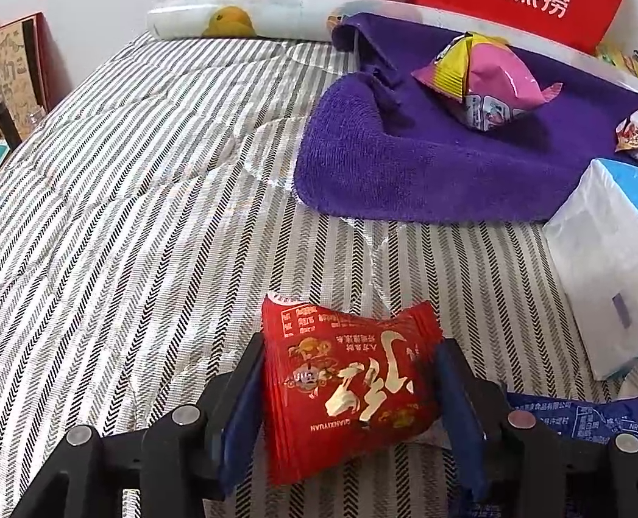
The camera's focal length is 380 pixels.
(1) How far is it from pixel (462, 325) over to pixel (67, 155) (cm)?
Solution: 23.9 centimeters
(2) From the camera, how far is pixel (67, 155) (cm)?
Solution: 19.1 centimeters
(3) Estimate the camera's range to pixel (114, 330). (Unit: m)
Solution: 0.127 meters
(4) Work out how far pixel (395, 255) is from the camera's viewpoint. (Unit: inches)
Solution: 6.2 inches
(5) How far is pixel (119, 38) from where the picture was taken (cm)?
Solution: 44.8 centimeters
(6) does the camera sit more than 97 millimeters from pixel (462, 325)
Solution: yes
